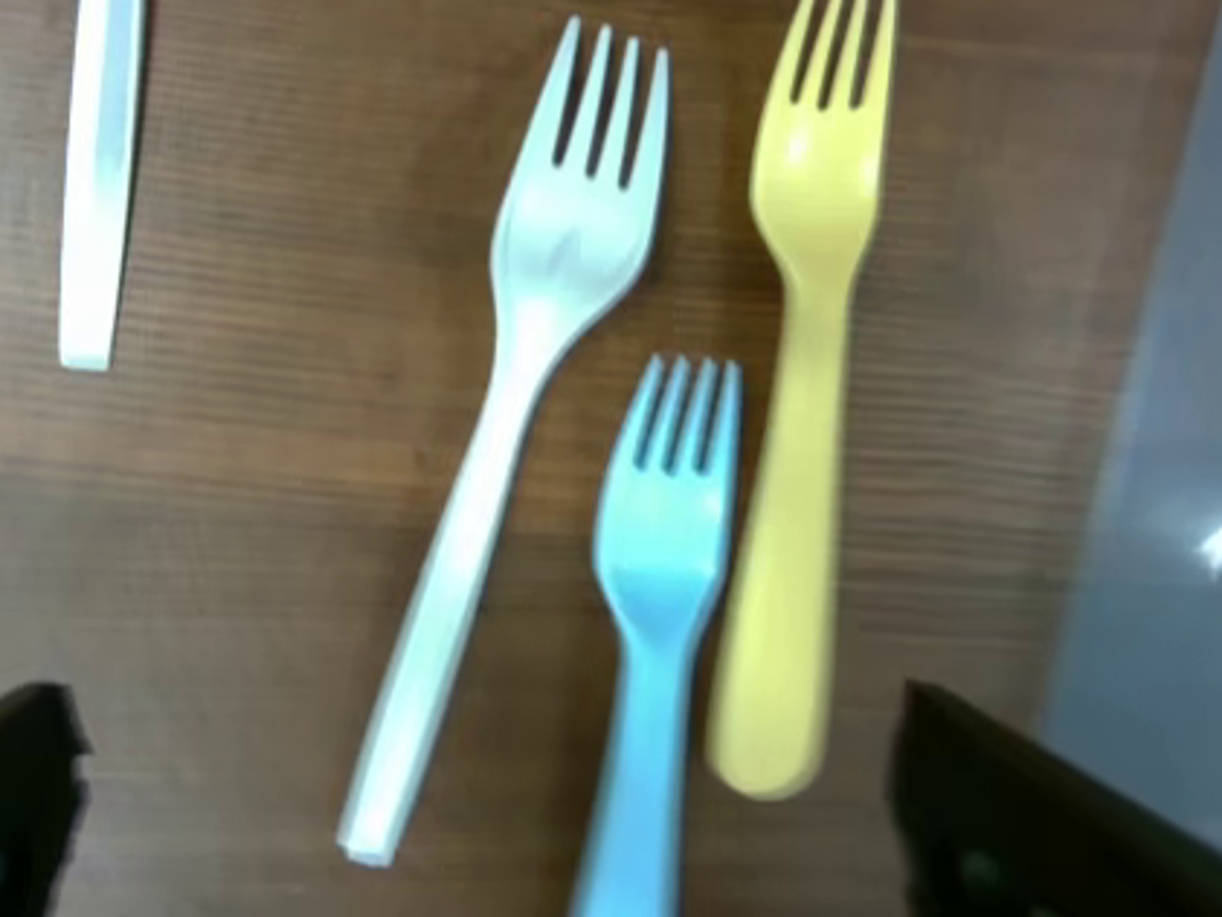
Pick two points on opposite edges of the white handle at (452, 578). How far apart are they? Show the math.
True size ~ 10.9 cm
Edges: (359, 859), (531, 344)
Apparent size = sqrt((531 - 359)**2 + (859 - 344)**2) = 543 px
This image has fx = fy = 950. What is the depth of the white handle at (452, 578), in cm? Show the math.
Depth = focal length * true size / apparent size = 950 * 10.9 / 543 = 19.1 cm
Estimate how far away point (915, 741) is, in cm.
9.1
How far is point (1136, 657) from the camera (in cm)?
20.3
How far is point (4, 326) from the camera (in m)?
0.17
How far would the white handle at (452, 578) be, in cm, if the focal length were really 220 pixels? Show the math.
Depth = focal length * true size / apparent size = 220 * 10.9 / 543 = 4.4 cm
